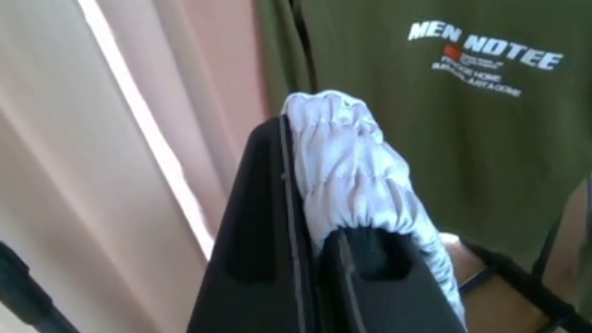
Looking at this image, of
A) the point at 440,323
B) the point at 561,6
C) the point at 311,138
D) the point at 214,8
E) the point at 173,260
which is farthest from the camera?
the point at 173,260

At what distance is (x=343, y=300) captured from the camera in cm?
7.9

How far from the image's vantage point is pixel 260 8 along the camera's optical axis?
1.630ft

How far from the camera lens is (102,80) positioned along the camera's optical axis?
470mm

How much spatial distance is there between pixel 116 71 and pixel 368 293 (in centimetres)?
44.4

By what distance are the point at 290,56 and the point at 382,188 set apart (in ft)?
1.472

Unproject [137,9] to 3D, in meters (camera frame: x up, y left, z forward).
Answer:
(0.140, 0.142, 0.425)

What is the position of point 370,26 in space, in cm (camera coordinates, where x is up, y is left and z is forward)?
(13.2, -6.9, 46.5)

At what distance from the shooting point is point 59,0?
40.7 centimetres

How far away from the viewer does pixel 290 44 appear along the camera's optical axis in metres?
0.512

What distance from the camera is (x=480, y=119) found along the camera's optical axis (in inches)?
20.19

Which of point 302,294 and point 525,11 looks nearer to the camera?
point 302,294

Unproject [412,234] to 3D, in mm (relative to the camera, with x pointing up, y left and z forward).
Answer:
(-13, -21, 92)

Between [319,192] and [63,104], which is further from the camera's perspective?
[63,104]

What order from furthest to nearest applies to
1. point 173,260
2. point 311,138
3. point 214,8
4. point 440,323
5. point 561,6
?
point 173,260 → point 214,8 → point 561,6 → point 311,138 → point 440,323

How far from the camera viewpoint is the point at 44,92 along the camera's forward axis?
47.1cm

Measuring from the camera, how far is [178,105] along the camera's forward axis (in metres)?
0.510

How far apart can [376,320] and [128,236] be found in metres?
0.627

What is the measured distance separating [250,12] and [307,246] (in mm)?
481

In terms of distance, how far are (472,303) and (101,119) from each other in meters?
0.849

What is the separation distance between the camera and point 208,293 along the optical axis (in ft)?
0.264

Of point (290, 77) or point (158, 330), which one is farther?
point (158, 330)
